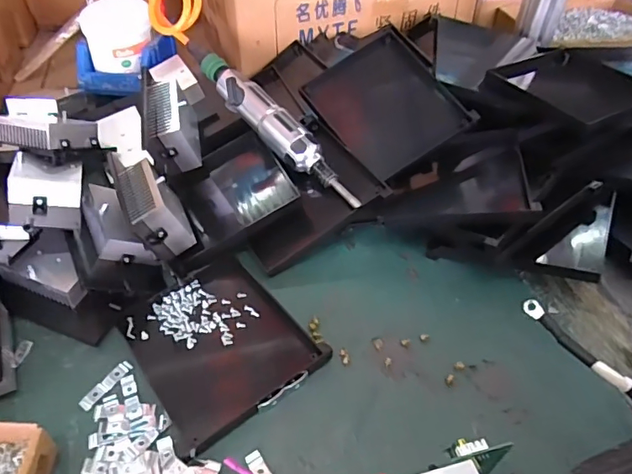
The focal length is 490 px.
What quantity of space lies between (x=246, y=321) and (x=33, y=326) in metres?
0.20

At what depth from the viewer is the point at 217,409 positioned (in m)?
0.38

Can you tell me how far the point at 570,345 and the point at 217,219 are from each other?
390 millimetres

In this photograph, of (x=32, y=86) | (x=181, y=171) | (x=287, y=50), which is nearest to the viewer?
(x=181, y=171)

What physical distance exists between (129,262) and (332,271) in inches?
7.74

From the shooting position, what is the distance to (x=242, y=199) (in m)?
0.64

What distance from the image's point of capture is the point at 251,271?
0.47 metres

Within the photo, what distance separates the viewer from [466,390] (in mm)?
408

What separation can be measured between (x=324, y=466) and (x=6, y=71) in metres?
0.73

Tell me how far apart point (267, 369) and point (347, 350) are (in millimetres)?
72

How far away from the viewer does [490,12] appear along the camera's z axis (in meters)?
0.86

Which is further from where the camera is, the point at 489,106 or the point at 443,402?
the point at 489,106

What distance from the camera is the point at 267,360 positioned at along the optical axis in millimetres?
404

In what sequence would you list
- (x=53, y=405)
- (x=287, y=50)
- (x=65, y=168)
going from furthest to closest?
1. (x=287, y=50)
2. (x=65, y=168)
3. (x=53, y=405)

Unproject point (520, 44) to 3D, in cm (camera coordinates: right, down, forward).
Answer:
(28.9, -27.3, 72.6)

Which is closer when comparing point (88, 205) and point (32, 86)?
point (88, 205)

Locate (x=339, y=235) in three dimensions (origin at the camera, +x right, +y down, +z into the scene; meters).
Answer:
(0.024, -0.001, 0.520)

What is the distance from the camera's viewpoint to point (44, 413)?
0.38 m

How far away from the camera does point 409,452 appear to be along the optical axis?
1.220ft

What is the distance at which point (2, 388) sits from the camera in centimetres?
38.6

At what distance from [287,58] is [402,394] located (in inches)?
18.48

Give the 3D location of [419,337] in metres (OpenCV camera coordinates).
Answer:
(0.089, 0.087, 0.437)

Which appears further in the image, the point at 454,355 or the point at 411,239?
the point at 411,239
